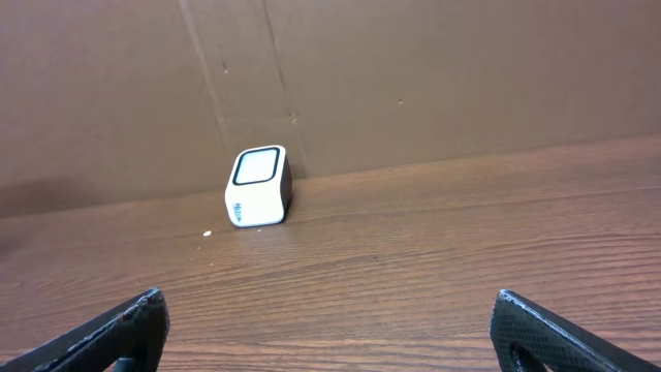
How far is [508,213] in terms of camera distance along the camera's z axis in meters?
0.43

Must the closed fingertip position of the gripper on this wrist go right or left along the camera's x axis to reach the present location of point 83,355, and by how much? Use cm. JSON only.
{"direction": "left", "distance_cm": 4.7}

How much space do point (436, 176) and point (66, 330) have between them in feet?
1.83

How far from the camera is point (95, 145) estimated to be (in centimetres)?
70.5

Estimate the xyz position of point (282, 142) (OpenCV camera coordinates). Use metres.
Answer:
(-0.087, -0.082, 0.647)

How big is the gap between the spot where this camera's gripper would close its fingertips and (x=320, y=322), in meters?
0.26

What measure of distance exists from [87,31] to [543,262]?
2.617 ft

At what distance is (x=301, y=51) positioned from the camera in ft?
1.88

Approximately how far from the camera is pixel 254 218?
52.3 centimetres

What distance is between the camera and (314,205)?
1.829 ft

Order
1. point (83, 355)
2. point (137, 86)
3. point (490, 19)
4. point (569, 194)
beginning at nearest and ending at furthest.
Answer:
point (83, 355) < point (569, 194) < point (490, 19) < point (137, 86)

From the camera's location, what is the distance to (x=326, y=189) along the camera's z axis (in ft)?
1.98

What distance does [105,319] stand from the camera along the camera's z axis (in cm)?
7.3

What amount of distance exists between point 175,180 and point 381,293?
1.788 ft

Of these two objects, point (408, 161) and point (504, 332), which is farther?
point (408, 161)

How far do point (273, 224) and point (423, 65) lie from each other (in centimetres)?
36.0

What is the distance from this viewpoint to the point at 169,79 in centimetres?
62.3

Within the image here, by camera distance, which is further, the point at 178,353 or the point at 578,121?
the point at 578,121

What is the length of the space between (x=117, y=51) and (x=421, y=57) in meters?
0.55

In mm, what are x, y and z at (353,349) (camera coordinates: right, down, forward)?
(23, 146, 296)

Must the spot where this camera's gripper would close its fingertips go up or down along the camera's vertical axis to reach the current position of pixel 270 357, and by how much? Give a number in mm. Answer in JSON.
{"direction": "down", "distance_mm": 123}

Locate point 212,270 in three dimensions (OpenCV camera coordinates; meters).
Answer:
(-0.154, 0.115, 0.447)

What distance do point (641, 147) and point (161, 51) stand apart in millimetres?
818

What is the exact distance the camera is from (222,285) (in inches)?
16.27

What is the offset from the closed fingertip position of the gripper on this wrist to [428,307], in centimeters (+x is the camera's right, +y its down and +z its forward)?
(9.7, 8.4, 22.8)

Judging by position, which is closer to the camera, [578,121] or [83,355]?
[83,355]

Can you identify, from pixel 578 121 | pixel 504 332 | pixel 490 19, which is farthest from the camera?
pixel 578 121
